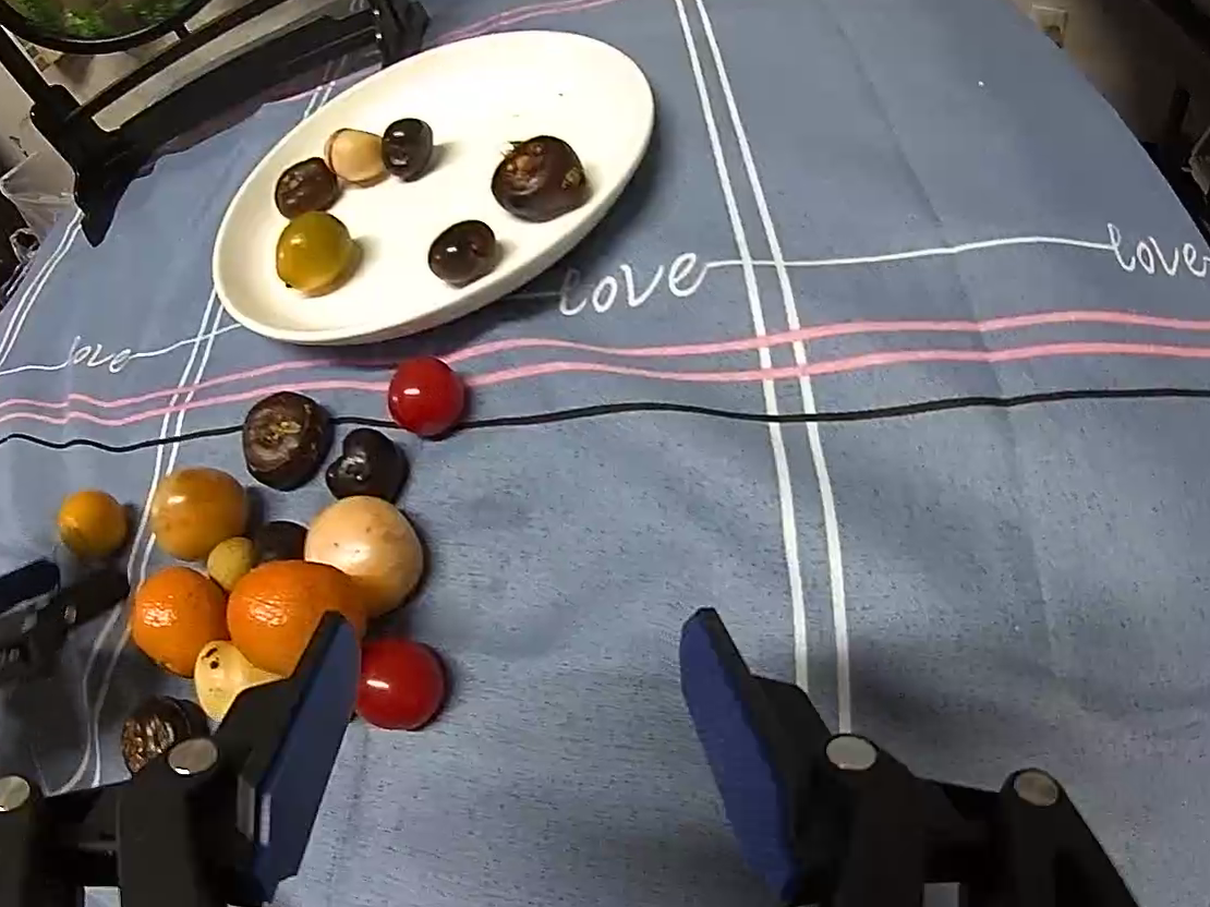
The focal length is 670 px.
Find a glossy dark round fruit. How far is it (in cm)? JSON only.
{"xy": [287, 433], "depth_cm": 27.8}
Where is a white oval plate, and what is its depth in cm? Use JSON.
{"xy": [486, 93], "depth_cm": 38.1}
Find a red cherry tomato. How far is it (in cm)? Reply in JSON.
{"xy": [401, 688], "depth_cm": 20.0}
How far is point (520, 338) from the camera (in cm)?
27.3
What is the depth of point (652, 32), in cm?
35.6
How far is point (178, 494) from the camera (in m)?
0.253
